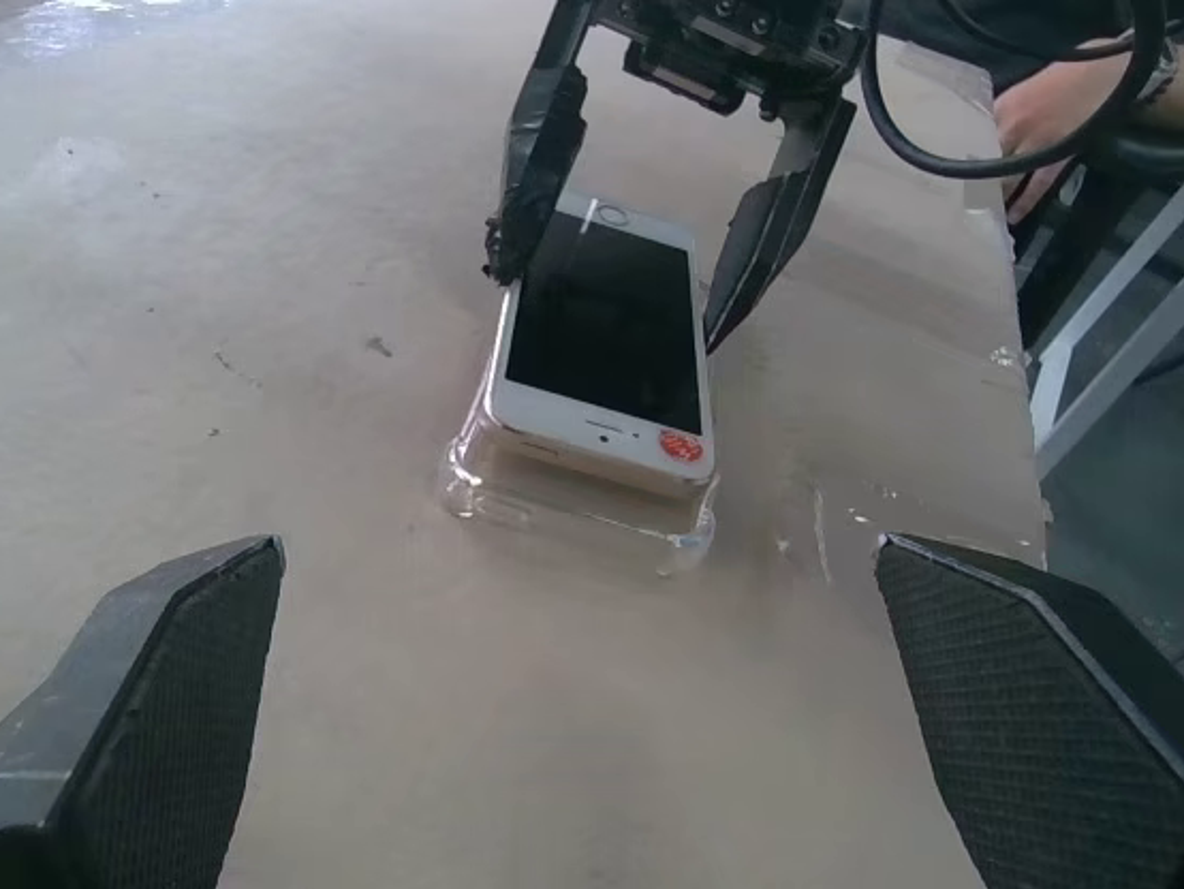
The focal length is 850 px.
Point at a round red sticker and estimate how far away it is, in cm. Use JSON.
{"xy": [680, 447], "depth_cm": 19.3}
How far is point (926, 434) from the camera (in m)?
0.24
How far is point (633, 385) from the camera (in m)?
0.20
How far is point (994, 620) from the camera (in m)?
0.08
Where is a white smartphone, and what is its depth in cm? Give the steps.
Pixel: (595, 390)
Edge pixels: (504, 310), (705, 367)
Apparent span = √((705 - 504)² + (367 - 310)²) = 209 px
True span ≈ 5.4 cm
Depth = focal length × true span / apparent span = 850 × 5.4 / 209 = 22.0 cm
